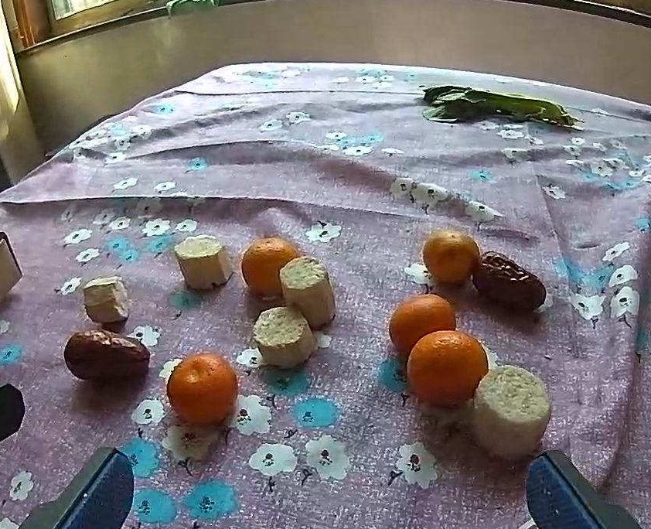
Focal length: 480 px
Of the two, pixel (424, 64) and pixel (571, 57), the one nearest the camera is pixel (571, 57).
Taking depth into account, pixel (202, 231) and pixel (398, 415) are 8.6 inches apart.
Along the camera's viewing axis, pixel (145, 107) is 25.1 inches out.
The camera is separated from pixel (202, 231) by 14.1 inches.
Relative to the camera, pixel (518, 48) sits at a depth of 44.2 inches.
